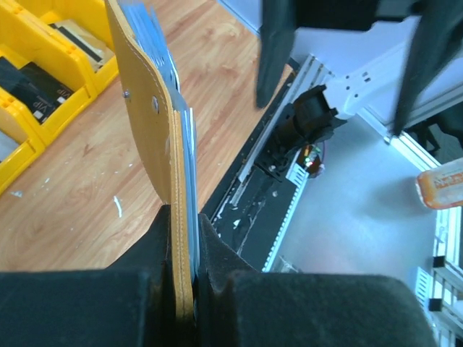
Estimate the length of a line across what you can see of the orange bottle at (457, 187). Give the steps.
Physical span ≈ 10.3 cm
Endpoints: (451, 162), (462, 205)
Span in pixels = √((462 − 451)² + (205 − 162)²) = 44 px
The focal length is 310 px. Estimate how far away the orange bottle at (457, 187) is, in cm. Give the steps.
Depth = focal length × physical span / span in pixels = 310 × 10.3 / 44 = 72.6 cm
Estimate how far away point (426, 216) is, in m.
0.775
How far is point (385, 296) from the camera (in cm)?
3.3
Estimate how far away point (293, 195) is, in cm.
61.7
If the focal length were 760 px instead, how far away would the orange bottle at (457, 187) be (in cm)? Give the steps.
Depth = focal length × physical span / span in pixels = 760 × 10.3 / 44 = 177.9 cm
